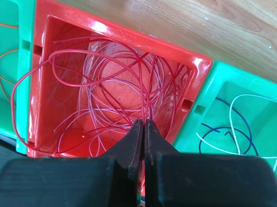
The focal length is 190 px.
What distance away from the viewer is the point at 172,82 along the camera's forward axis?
0.203 metres

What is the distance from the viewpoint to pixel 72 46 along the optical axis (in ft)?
0.515

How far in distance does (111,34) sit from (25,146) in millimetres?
129

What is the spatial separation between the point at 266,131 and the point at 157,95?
0.126 meters

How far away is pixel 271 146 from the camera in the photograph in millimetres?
188

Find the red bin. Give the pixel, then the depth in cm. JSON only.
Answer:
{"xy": [121, 32], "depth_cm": 11.8}

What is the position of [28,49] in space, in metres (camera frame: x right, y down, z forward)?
(-0.078, -0.039, 0.133)

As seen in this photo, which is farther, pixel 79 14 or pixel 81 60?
pixel 81 60

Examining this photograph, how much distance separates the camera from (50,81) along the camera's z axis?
0.502 ft

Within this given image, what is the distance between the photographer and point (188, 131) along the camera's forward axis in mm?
140

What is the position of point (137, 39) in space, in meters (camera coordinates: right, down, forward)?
(-0.001, -0.041, 0.118)

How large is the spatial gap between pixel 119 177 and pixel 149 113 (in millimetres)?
174

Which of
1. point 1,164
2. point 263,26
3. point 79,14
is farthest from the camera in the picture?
point 1,164

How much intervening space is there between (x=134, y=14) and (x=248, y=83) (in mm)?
126

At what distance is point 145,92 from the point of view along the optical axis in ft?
0.684

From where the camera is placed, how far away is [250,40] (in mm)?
178

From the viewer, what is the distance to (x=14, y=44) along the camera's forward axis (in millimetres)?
217

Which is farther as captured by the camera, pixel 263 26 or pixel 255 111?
pixel 255 111
